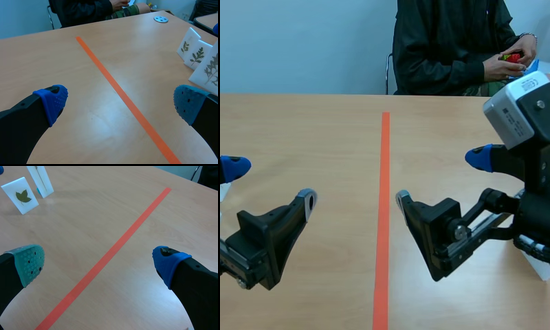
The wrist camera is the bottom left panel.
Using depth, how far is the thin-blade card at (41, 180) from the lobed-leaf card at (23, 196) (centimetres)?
Straight line: 7.5 cm.
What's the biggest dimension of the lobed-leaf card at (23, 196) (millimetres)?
close to 93 mm
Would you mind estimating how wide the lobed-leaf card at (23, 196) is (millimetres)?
Best guess: 60 mm.
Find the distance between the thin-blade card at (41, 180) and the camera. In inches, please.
Maybe 15.7 in.
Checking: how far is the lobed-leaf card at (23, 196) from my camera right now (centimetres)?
37.3 cm, roughly.
